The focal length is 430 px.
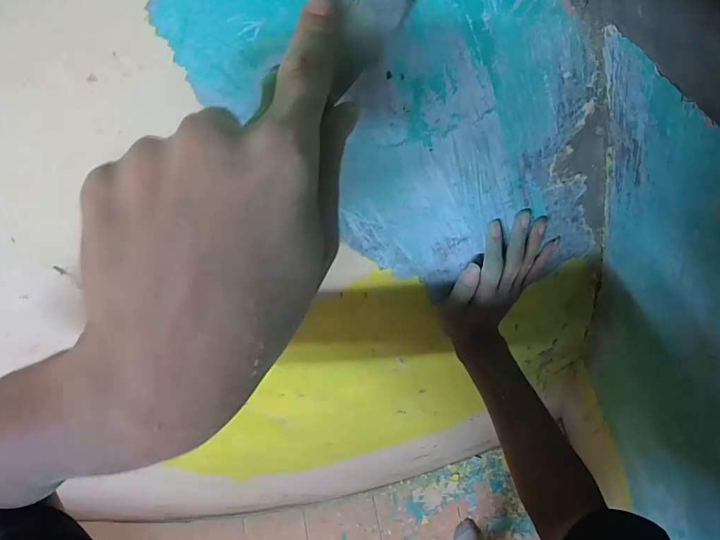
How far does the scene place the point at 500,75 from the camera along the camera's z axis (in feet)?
0.809

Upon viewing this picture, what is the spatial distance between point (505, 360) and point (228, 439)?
49.1cm

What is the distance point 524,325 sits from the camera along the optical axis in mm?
565

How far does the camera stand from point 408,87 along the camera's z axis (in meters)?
0.241

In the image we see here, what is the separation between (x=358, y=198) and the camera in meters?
0.304

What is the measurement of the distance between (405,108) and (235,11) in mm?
118

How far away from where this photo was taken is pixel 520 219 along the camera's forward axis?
36.4cm

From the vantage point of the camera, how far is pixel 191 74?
0.197 metres

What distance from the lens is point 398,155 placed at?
0.280 meters

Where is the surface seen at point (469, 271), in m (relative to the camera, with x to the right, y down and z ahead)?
(0.102, 0.003, 0.394)

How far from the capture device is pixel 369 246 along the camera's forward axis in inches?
13.80

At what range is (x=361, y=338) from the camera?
0.480 m

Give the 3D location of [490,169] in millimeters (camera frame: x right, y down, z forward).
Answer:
(102, -73, 313)

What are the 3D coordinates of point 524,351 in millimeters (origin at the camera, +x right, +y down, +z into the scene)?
(268, 131, 654)

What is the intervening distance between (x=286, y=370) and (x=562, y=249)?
34.2 cm
